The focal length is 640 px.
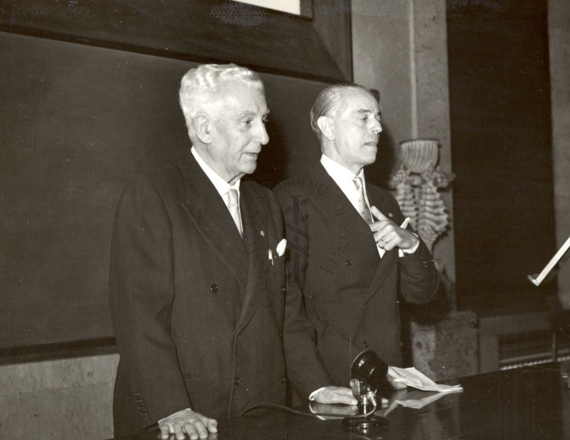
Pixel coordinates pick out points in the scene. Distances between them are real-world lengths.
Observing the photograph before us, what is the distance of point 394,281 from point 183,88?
0.99m

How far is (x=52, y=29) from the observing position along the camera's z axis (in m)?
2.94

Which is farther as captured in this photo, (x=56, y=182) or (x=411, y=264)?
(x=56, y=182)

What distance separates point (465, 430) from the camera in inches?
58.8

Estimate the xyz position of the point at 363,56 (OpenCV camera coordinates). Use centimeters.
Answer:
(52, -108, 427)

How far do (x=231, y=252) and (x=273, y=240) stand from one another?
173mm

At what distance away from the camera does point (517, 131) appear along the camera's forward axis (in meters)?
5.57

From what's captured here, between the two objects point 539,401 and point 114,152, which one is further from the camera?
point 114,152

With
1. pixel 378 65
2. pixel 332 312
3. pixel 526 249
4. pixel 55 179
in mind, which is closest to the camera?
pixel 332 312

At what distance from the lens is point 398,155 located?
14.7 feet

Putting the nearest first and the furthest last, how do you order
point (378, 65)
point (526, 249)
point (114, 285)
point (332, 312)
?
point (114, 285)
point (332, 312)
point (378, 65)
point (526, 249)

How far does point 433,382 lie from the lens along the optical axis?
201cm

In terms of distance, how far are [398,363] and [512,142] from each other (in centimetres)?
364

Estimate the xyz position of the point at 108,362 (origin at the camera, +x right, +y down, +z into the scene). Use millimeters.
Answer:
(-867, 699, 3155)

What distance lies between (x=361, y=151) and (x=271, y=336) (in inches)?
31.7

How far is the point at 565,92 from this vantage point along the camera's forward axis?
5614 mm

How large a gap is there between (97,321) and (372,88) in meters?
2.36

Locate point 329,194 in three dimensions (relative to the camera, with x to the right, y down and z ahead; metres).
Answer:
(0.16, -0.09, 2.29)

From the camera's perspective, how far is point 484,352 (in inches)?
187

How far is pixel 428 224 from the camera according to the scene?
14.6 feet

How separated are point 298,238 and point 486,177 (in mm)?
3166

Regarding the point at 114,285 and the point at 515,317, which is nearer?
the point at 114,285

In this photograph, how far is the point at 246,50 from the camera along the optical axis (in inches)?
144
